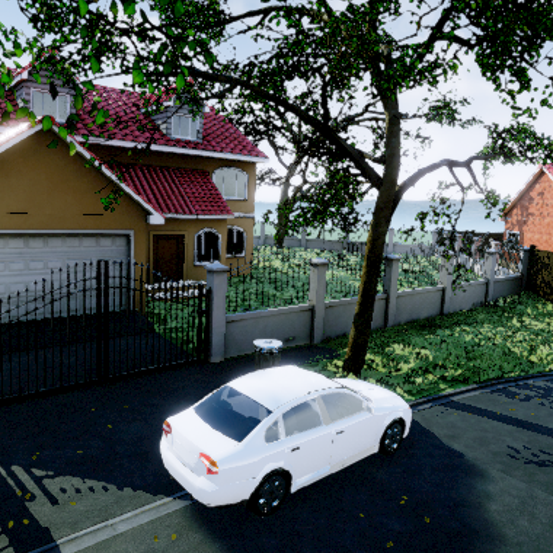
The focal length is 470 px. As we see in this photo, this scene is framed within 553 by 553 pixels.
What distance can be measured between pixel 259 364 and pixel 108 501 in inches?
178

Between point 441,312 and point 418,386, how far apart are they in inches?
342

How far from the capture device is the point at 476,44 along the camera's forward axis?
1157 centimetres

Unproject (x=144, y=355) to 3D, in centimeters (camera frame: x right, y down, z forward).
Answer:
(-343, 203, 1193)

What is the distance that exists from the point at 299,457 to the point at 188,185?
16595 mm

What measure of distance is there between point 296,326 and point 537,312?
12.3 meters

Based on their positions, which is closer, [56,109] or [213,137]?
[56,109]

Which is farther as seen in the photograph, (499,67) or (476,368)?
(476,368)

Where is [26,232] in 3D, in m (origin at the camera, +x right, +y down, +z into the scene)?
(-6.87, -1.23, 12.42)

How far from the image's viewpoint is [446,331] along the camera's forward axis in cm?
1622

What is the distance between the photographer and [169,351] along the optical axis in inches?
488

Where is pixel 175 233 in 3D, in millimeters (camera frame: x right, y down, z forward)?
(-4390, -1862, 19723)

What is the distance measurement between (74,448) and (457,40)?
1199cm

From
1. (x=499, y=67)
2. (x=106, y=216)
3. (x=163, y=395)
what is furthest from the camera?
(x=106, y=216)

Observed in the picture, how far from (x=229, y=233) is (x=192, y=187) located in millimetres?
3824

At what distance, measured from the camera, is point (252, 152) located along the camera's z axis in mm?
23848

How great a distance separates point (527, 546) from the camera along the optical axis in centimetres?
621

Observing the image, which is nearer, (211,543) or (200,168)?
(211,543)

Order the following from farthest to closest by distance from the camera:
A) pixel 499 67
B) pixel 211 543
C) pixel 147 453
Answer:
pixel 499 67 → pixel 147 453 → pixel 211 543

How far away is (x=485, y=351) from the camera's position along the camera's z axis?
14.5 meters

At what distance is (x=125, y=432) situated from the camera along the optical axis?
8.19 metres

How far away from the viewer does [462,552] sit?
6022 millimetres

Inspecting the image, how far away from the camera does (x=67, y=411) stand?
8791 millimetres
